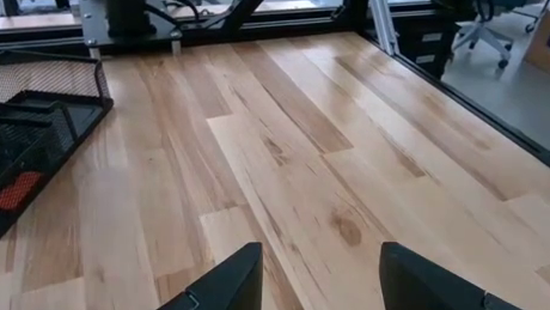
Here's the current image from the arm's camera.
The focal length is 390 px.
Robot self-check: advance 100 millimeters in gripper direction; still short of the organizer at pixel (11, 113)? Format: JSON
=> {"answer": true}
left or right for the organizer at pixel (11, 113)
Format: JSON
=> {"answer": "left"}
